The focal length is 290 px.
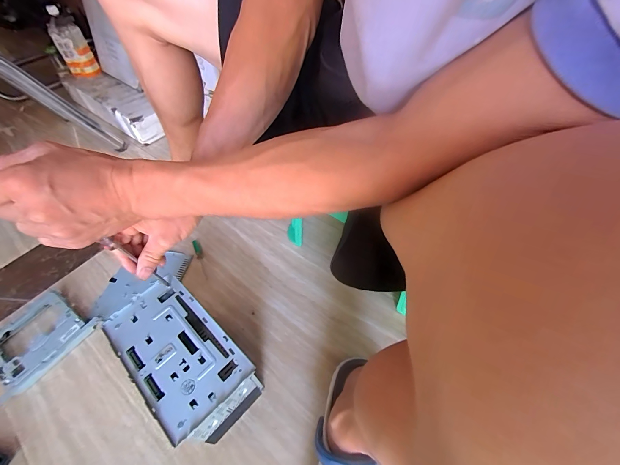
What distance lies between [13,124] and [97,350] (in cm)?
120.6

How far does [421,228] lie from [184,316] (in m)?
0.351

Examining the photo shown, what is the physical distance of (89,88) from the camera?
1.011 m

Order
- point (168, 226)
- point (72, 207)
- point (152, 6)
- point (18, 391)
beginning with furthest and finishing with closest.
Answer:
point (18, 391), point (152, 6), point (168, 226), point (72, 207)

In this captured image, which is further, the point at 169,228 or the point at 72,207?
the point at 169,228

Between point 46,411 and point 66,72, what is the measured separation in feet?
4.090

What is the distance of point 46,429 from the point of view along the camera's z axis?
45.1 cm

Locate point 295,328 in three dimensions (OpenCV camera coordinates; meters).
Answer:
(-0.028, 0.183, 0.537)

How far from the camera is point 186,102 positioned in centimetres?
51.3

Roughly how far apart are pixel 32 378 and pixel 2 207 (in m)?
0.433

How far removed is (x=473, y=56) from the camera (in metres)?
0.149

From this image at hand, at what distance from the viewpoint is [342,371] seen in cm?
44.3

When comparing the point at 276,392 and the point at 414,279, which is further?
the point at 276,392

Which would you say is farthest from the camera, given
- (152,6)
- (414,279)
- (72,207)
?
(152,6)

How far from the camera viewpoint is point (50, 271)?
2.086 feet

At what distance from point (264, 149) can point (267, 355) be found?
393mm

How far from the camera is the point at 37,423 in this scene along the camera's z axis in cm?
45.6

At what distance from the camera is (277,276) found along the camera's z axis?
61.3 centimetres

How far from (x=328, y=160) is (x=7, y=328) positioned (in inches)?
27.30

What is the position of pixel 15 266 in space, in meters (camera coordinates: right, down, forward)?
(-0.674, 0.080, 0.644)

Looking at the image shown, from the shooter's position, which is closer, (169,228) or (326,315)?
(169,228)

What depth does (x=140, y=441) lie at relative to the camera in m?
0.440

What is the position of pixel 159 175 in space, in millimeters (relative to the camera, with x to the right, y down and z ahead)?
(-136, -51, 257)
